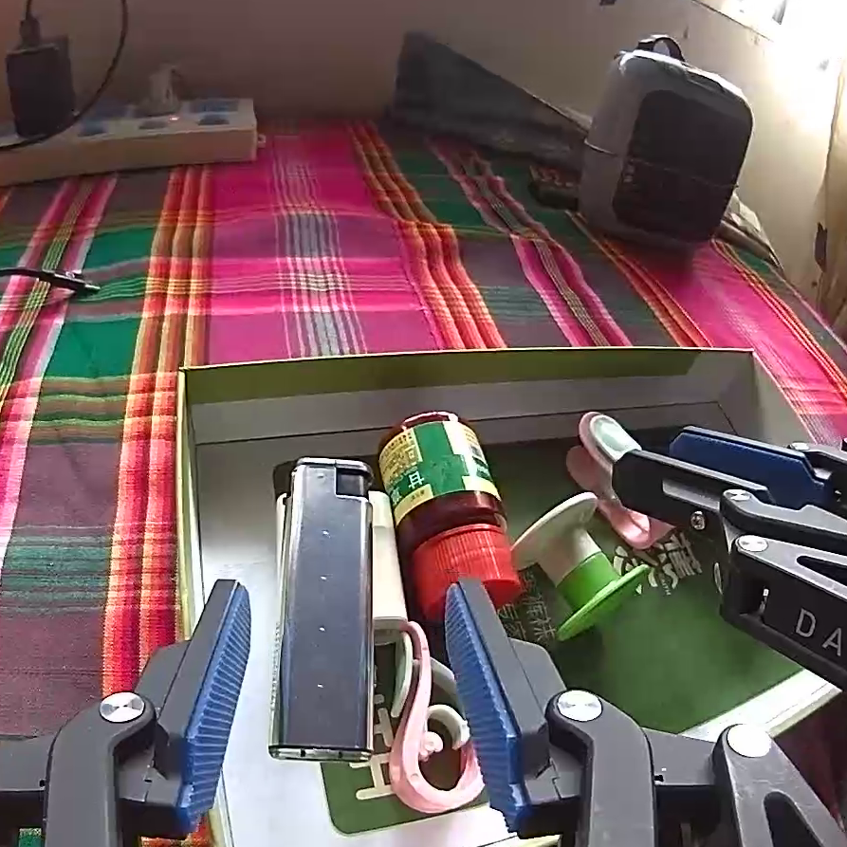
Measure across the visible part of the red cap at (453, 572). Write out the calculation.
Actual size ~ 2.7 cm
Endpoints: (413, 582), (512, 560)
Size in the image = sqrt((512 - 413)**2 + (582 - 560)**2) = 101 px
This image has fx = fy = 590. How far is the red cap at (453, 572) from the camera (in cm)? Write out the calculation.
Depth = focal length * actual size / size in the image = 590 * 2.7 / 101 = 15.8 cm
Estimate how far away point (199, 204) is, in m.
0.314
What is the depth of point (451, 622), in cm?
11.4
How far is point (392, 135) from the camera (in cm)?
42.7
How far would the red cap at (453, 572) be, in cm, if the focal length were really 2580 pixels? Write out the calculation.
Depth = focal length * actual size / size in the image = 2580 * 2.7 / 101 = 69.0 cm
